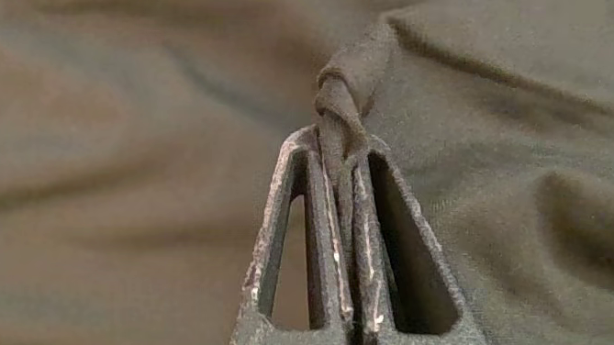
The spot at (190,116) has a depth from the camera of one hundred eighty millimetres.
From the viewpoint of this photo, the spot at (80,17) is one hundred ninety-four millimetres away.
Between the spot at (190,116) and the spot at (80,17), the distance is fifty-six millimetres.
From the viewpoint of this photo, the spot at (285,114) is one hundred seventy-eight millimetres away.
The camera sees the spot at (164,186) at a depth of one hundred eighty millimetres.
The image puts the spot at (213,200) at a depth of one hundred seventy-seven millimetres.
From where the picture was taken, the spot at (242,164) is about one hundred seventy-six millimetres away.
